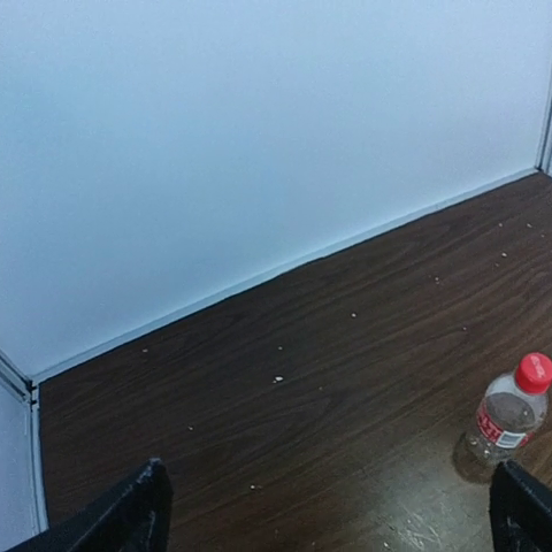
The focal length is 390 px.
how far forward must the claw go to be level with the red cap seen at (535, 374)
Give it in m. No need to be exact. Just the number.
0.15

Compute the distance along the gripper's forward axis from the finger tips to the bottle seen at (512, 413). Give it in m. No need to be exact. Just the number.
0.16

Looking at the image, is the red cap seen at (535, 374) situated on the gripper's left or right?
right

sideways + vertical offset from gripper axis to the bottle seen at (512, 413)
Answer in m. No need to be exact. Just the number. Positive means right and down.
(0.15, 0.13)

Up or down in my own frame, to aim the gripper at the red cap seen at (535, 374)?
down

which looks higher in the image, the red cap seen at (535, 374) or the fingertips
the red cap seen at (535, 374)

